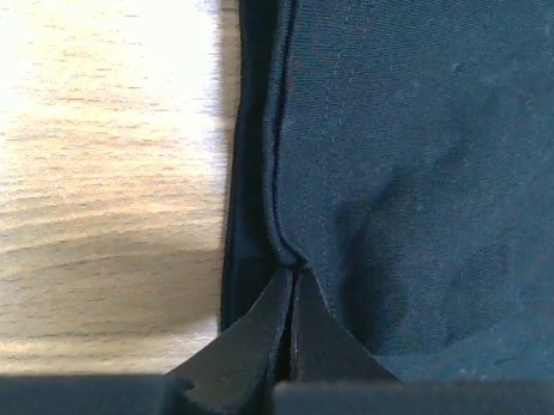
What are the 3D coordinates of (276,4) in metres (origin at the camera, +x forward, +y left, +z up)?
(0.130, 0.000, 0.048)

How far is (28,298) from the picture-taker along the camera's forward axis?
0.436 feet

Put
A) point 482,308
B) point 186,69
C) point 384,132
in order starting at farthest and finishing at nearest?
point 482,308, point 384,132, point 186,69

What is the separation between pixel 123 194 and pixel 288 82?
0.159 ft

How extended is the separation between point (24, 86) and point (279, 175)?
6.1 cm

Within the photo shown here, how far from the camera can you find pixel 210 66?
0.429ft

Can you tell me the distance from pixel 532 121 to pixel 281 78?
3.30 inches

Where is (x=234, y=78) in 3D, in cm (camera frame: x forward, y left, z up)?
(13.3, 1.0, 3.1)

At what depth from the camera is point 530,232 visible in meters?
0.179

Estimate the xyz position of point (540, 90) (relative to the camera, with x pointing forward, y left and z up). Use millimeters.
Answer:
(164, -81, 36)

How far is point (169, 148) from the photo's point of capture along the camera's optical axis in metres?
0.133

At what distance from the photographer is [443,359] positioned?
181 mm

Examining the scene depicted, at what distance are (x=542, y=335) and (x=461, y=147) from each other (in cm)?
8.4

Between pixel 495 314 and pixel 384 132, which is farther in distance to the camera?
pixel 495 314

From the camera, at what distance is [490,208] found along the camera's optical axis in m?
0.169

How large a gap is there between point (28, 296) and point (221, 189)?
0.052m

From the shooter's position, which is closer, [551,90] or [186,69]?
[186,69]

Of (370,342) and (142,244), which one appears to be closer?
(142,244)

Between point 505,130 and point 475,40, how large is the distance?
0.097 feet

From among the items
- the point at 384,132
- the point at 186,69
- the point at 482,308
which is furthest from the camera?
the point at 482,308

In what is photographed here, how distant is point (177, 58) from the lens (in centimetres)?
12.8

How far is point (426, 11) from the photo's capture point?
0.144 metres

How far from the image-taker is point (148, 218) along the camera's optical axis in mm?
137
